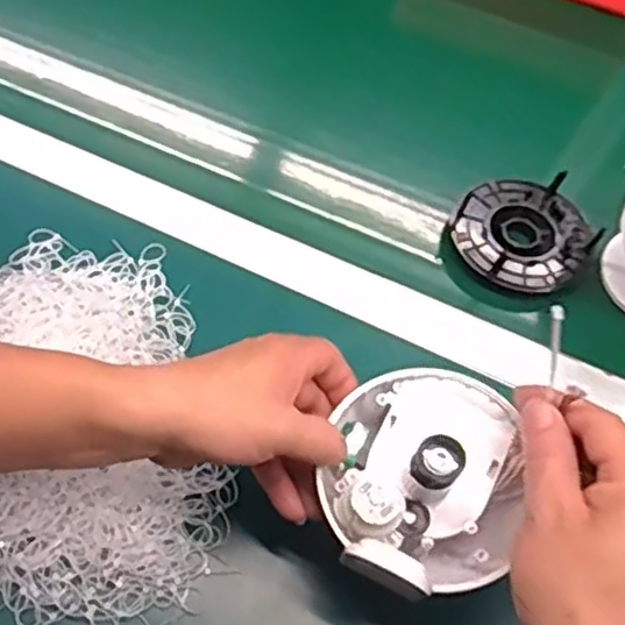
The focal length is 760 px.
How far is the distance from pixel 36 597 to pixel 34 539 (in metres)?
0.034

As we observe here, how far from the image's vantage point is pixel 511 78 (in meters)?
0.923

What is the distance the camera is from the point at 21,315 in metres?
0.494

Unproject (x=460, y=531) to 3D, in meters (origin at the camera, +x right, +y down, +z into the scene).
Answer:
(0.075, 0.118, 0.424)

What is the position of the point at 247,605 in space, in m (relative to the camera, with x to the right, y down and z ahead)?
(-0.041, 0.178, 0.453)

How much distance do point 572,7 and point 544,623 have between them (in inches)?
26.15

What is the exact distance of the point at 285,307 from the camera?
0.559m

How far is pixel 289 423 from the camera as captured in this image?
38.1 centimetres

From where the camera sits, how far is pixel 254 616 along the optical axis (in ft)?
1.480

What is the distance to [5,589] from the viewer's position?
42.7cm

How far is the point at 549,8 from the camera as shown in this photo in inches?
32.59

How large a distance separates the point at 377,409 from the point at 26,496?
219mm

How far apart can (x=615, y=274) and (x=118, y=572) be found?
422mm

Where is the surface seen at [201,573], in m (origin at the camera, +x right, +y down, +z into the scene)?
(-0.069, 0.160, 0.453)

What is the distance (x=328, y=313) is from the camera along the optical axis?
0.565 metres

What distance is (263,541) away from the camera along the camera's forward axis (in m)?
0.475
